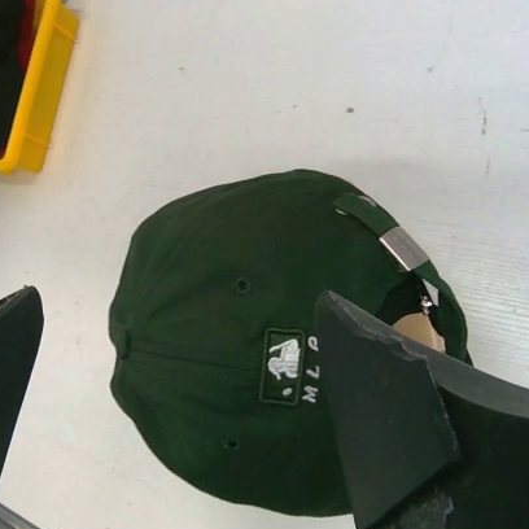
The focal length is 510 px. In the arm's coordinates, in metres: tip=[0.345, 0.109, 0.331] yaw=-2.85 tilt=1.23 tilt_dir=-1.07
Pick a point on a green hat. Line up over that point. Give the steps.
Green hat: pixel (228, 269)
Going straight down, the gripper lands at: (275, 329)
Gap right in the picture ≈ -0.020 m
Gap up in the picture ≈ 0.028 m
Picture right, in the arm's axes = (cos(yaw), sin(yaw)) = (cos(-2.85), sin(-2.85)) = (-0.958, -0.287)
Picture up, in the arm's axes = (-sin(yaw), cos(yaw)) = (0.287, -0.958)
Move = gap right · picture right + gap up · picture up = -0.020 · (-0.958, -0.287) + 0.028 · (0.287, -0.958) = (0.027, -0.021) m
Goal = tip + move = (0.345, 0.109) + (0.027, -0.021) = (0.372, 0.088) m
Length of the move = √(0.027² + (-0.021)²) = 0.034 m
Already lined up (within 0.02 m)? 0.034 ≥ 0.02, so no
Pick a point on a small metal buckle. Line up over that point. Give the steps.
Small metal buckle: pixel (398, 243)
Going straight down, the gripper lands at: (275, 329)
Gap right in the picture ≈ 0.047 m
Gap up in the picture ≈ 0.041 m
Picture right, in the arm's axes = (cos(yaw), sin(yaw)) = (cos(-2.85), sin(-2.85)) = (-0.958, -0.287)
Picture up, in the arm's axes = (-sin(yaw), cos(yaw)) = (0.287, -0.958)
Move = gap right · picture right + gap up · picture up = 0.047 · (-0.958, -0.287) + 0.041 · (0.287, -0.958) = (-0.033, -0.053) m
Goal = tip + move = (0.345, 0.109) + (-0.033, -0.053) = (0.312, 0.056) m
Length of the move = √((-0.033)² + (-0.053)²) = 0.062 m
Already lined up (within 0.02 m)? 0.062 ≥ 0.02, so no
